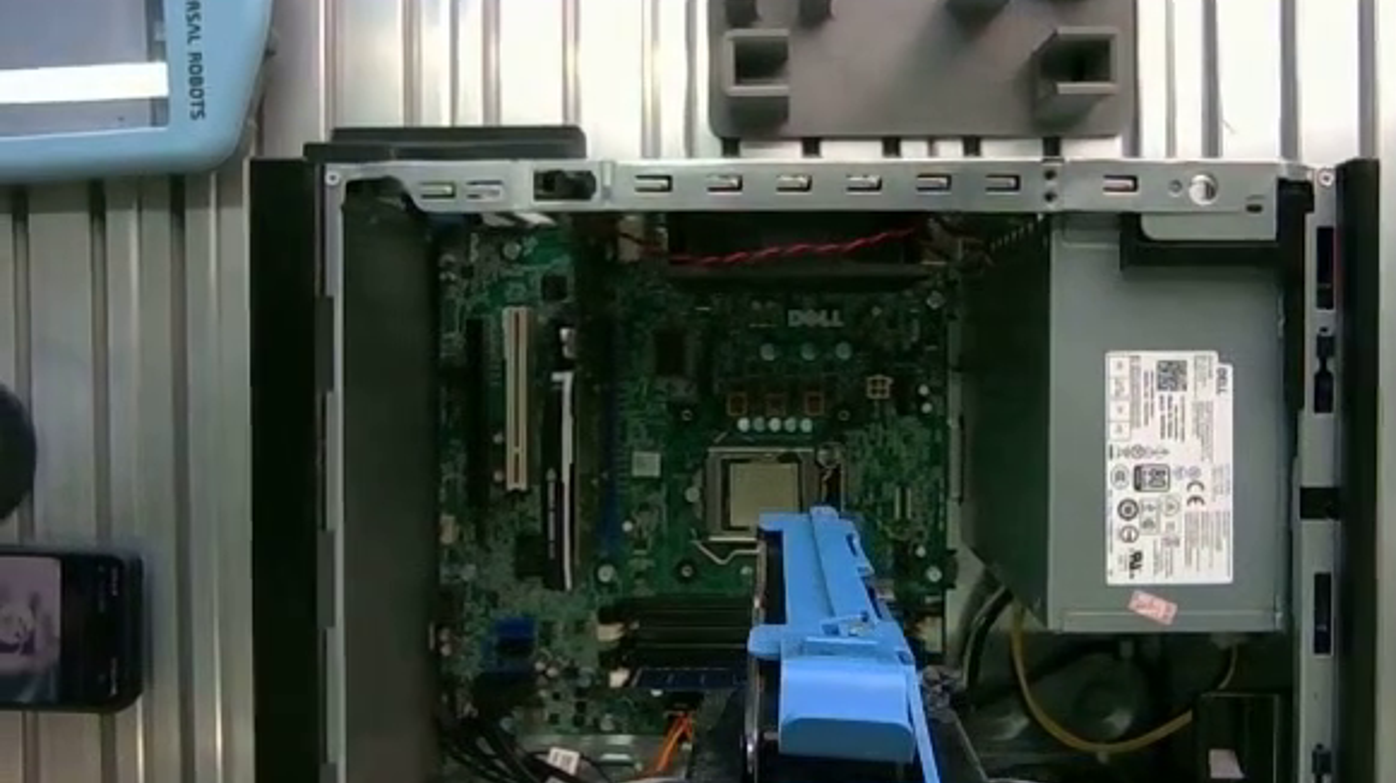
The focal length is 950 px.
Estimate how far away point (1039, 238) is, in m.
0.325
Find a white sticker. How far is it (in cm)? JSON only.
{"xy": [1130, 457], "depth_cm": 31.3}
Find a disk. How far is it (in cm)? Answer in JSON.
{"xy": [834, 685], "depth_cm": 12.5}
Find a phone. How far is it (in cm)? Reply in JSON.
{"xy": [61, 623], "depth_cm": 45.9}
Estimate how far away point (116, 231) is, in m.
0.470
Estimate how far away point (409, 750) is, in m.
0.409
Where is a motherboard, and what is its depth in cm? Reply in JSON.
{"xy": [724, 397], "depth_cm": 45.3}
